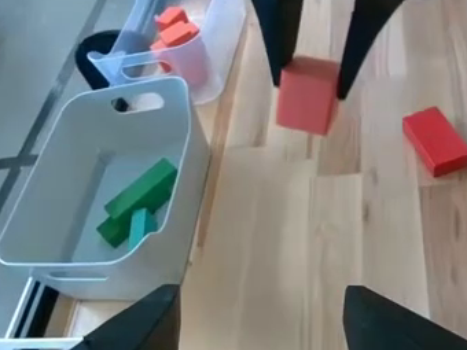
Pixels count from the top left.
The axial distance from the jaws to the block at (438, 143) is 0.262 m.
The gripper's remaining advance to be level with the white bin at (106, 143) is 0.388 m.
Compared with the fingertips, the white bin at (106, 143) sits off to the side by 0.145 m left.
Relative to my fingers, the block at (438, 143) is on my right.
